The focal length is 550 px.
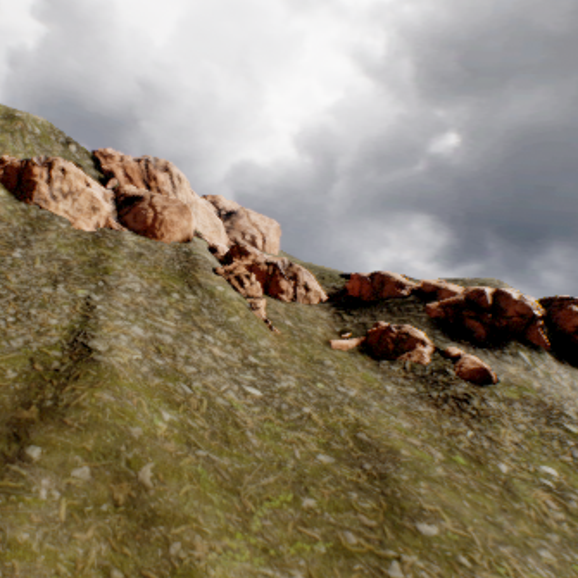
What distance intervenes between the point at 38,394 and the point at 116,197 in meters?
39.2

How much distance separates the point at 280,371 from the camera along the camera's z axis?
46177 mm

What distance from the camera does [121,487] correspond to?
26.9 m

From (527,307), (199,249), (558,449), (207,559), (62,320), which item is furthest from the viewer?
(199,249)

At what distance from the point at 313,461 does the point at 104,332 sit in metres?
17.1

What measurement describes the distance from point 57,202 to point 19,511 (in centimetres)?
4492

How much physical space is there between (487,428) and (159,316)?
26.8m

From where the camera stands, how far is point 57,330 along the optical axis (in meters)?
38.3

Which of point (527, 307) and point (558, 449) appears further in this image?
point (527, 307)

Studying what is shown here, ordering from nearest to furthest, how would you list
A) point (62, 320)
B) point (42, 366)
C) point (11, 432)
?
1. point (11, 432)
2. point (42, 366)
3. point (62, 320)

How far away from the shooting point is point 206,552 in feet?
82.5

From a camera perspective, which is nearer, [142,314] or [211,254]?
[142,314]

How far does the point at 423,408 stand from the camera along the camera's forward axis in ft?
153

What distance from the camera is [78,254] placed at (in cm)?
5134

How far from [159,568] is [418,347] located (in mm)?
36572

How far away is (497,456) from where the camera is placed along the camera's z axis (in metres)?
42.1

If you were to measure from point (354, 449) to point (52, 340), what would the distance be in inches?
856

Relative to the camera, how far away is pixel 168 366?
3907cm

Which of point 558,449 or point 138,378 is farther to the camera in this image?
point 558,449

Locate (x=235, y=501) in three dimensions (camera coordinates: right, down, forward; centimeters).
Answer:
(-299, 1098, 2933)

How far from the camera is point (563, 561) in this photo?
33.0 meters

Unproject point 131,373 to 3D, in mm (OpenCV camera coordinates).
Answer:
(-10486, 5549, 35571)

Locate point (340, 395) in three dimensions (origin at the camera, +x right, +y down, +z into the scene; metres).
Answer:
(3.68, 8.31, 45.20)
